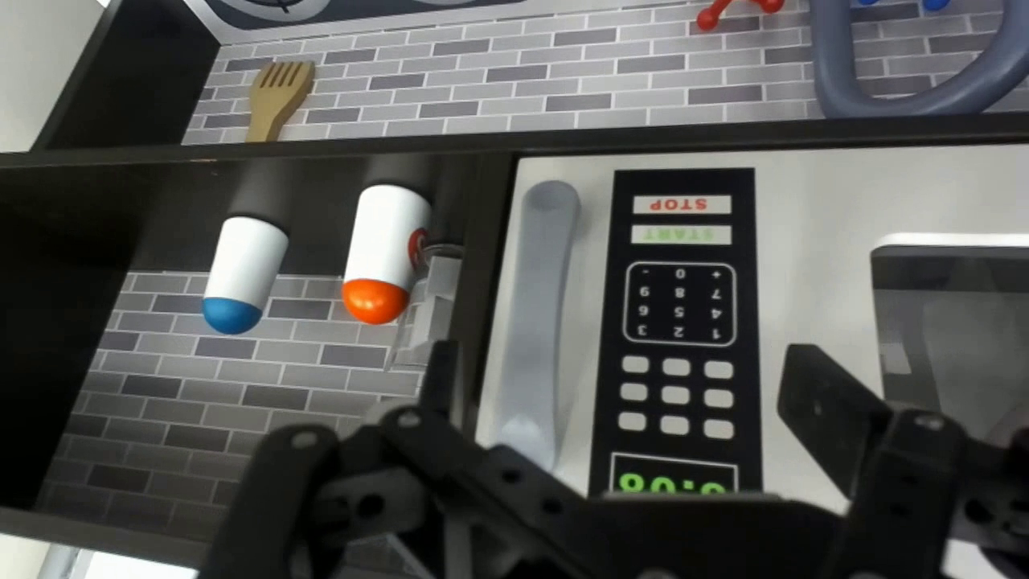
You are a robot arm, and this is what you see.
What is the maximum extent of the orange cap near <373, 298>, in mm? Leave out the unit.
26
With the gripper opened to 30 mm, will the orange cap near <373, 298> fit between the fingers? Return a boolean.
true
